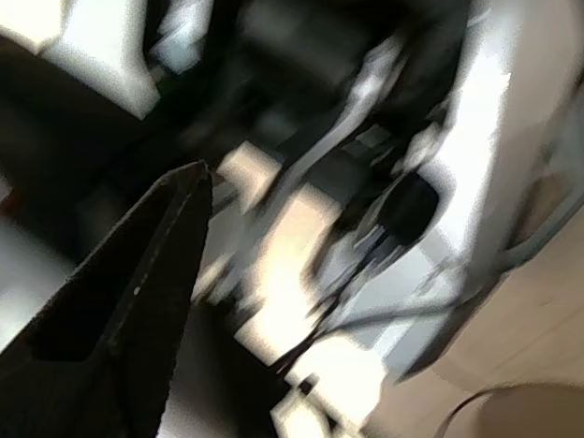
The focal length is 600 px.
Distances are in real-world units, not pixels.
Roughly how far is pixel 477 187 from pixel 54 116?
0.33 metres

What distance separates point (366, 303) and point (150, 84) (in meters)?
0.33

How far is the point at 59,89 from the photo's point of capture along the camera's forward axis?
368mm

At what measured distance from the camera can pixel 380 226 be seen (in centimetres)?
55.2

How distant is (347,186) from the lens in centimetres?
58.8

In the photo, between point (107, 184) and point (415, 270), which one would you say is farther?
point (415, 270)

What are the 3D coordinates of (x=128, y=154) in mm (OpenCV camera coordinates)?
(-90, -36, 355)

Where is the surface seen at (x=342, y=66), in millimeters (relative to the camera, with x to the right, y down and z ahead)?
(46, -138, 543)

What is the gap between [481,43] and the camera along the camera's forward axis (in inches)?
17.77

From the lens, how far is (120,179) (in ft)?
1.11

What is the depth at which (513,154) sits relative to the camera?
0.50 metres

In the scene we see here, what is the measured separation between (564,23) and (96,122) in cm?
36.8

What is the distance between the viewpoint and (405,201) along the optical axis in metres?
0.54

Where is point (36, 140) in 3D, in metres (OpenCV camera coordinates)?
(-0.127, -0.040, 0.324)

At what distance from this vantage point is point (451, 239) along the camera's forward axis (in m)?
0.53

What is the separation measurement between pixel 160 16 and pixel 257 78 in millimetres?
117

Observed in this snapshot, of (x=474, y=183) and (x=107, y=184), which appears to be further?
(x=474, y=183)

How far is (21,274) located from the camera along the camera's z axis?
258 millimetres

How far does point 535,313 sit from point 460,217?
42.1cm

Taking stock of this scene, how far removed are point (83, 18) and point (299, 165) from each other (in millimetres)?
275
